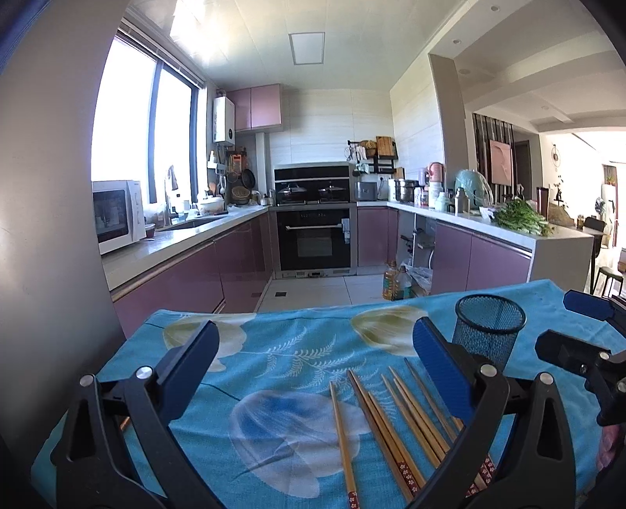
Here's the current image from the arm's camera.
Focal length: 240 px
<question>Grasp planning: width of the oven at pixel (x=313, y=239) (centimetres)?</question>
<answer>88.0 cm, roughly.</answer>
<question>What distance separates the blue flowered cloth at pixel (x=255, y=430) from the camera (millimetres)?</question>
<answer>Maybe 187 mm.</answer>
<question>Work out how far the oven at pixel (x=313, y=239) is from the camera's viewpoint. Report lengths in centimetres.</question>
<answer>251.8 cm or so.</answer>
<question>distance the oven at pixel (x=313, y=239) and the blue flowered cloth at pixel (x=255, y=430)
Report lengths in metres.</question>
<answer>approx 2.353 m</answer>
